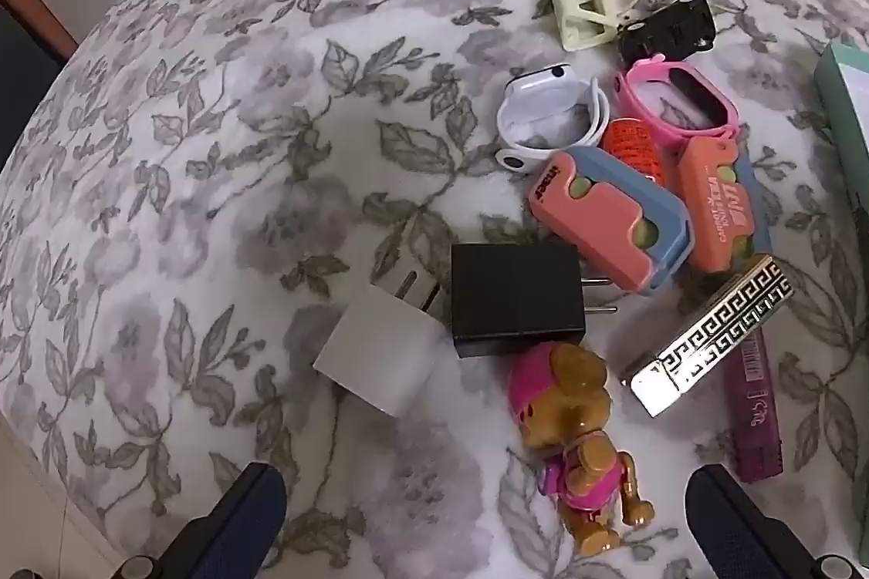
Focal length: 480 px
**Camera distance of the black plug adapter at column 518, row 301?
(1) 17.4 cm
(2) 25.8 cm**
1

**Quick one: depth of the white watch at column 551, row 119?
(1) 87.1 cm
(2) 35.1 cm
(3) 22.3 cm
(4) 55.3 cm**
3

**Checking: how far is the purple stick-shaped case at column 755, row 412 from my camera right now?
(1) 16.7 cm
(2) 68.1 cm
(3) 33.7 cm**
1

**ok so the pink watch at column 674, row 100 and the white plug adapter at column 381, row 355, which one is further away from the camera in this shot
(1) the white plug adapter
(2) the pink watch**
2

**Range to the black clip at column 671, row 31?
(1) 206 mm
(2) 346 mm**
1

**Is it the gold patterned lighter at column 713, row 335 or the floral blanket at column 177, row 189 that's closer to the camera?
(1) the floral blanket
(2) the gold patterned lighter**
2

